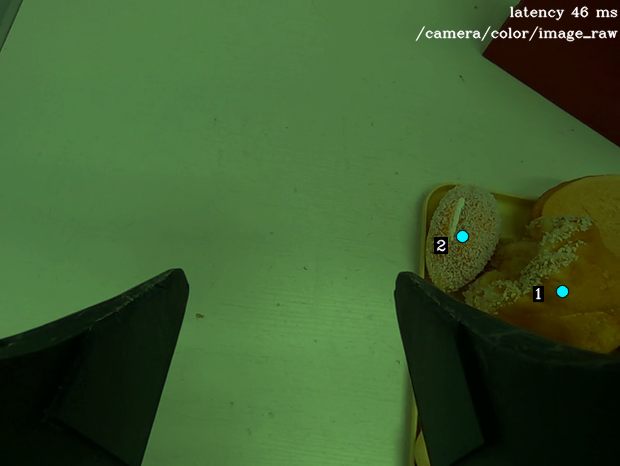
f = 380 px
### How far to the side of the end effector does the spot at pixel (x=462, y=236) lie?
The arm's lateral step to align the jaws with the spot at pixel (x=462, y=236) is 5.9 inches to the right.

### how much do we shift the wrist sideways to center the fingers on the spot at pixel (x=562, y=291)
Measured sideways from the fingers, the position of the spot at pixel (x=562, y=291) is 7.7 inches to the right.

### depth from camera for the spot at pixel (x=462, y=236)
The camera is separated from the spot at pixel (x=462, y=236) by 13.5 inches.

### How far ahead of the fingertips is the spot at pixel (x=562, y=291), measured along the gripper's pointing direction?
The along-axis distance from the fingertips to the spot at pixel (x=562, y=291) works out to 2.5 inches.

